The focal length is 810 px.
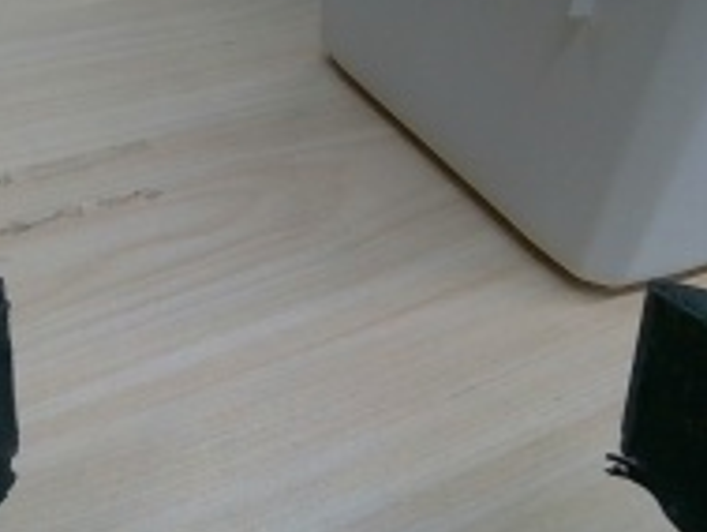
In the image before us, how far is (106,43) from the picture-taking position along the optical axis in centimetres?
31.1

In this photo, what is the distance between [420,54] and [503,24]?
40mm

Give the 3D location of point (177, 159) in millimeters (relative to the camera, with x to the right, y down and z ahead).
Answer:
(-57, -34, 258)

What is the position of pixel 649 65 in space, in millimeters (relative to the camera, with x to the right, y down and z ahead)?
(64, -44, 188)

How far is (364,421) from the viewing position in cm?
18.7

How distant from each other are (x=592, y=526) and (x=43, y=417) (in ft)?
0.395

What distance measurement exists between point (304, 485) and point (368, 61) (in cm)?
16.2

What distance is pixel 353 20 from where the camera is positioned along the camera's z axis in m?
0.286

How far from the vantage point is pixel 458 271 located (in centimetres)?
23.0

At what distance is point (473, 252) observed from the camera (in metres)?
0.237

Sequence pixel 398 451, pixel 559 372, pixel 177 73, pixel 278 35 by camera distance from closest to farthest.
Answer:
1. pixel 398 451
2. pixel 559 372
3. pixel 177 73
4. pixel 278 35

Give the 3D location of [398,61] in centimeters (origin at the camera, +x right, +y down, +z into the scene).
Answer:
(1.4, -6.6, 26.8)

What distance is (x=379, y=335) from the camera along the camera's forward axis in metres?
0.208

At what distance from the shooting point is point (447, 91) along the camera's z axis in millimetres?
251

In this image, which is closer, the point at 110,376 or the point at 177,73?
the point at 110,376

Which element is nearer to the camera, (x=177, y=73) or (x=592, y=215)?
(x=592, y=215)

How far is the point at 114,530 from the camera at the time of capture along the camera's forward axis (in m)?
0.158

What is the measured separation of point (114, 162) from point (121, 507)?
125mm

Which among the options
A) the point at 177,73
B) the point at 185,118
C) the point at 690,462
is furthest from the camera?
the point at 177,73

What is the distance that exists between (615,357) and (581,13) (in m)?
0.084

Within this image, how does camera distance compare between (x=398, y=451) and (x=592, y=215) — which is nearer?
(x=398, y=451)

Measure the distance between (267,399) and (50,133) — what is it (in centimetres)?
13.2

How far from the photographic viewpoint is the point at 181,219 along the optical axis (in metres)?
0.235
